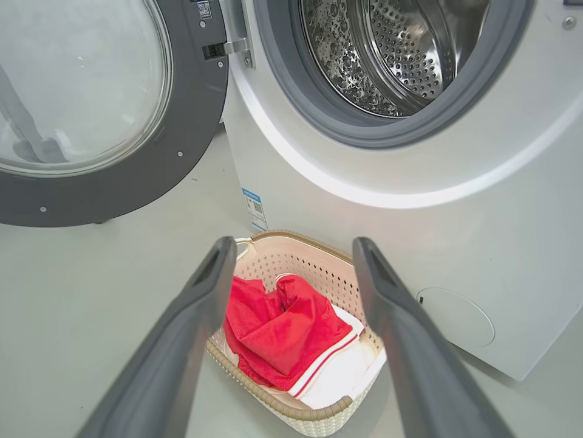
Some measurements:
(1) Nearer to camera: the blue sticker near column 256, row 210, or pixel column 489, row 291? Use a full sentence.
Solution: The blue sticker near column 256, row 210 and pixel column 489, row 291 differ in depth, and the closer of them is pixel column 489, row 291.
(2) Please compute the straight-line distance between the blue sticker near column 256, row 210 and the washing machine door near column 185, row 121. No need to be exact. Use a full sentence.
Solution: The real-world distance between the blue sticker near column 256, row 210 and the washing machine door near column 185, row 121 is approximately 26 cm.
(3) Which is the far one, pixel column 253, row 30 or pixel column 278, row 165? Use a full sentence.
Solution: Between pixel column 253, row 30 and pixel column 278, row 165, the greater distance from the camera belongs to pixel column 278, row 165.
(4) please estimate depth for the washing machine door near column 185, row 121
No need to be exact. Use a full sentence.
Solution: The photo places the washing machine door near column 185, row 121 at a depth of 45 cm.
(5) Estimate depth: pixel column 517, row 36. No need to be exact. Use a full sentence.
Solution: Relative to the camera, pixel column 517, row 36 sits at a depth of 25 cm.
(6) Need depth of pixel column 373, row 418 from the camera. No need to be exact. Use a full sentence.
Solution: Pixel column 373, row 418 appears at a camera distance of 39 cm.
